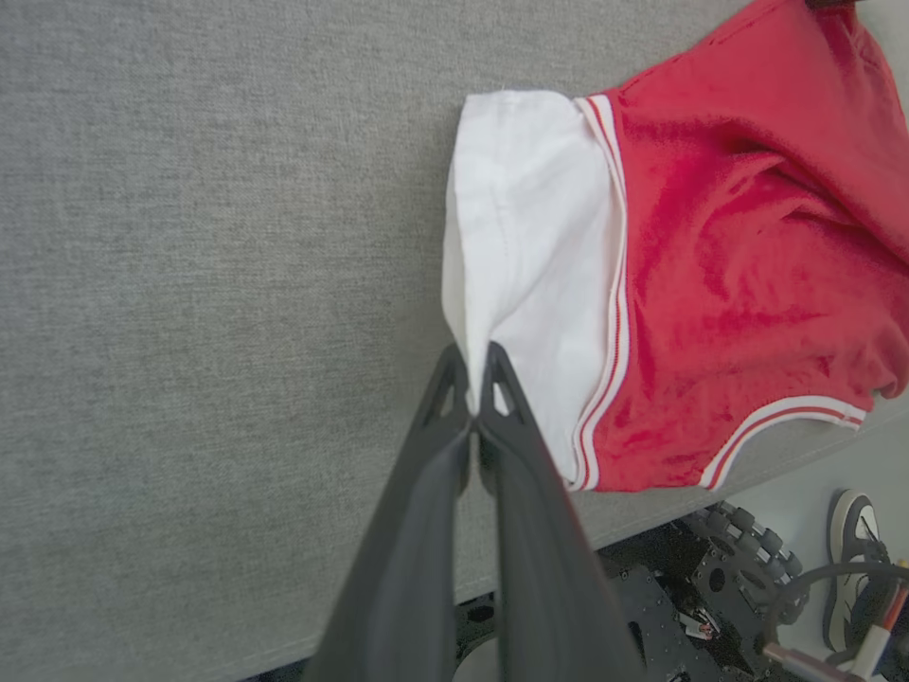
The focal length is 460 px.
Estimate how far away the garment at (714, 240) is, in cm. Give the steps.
Actual span: about 19.0 cm
Edge pixels: (654, 67), (778, 421)
Apparent span = sqrt((778 - 654)^2 + (421 - 67)^2) = 375 px
Distance from the camera = focal length * actual span / apparent span = 460 * 19.0 / 375 = 23.3 cm
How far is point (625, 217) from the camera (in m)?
0.186
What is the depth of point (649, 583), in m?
0.475
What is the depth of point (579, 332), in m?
0.173
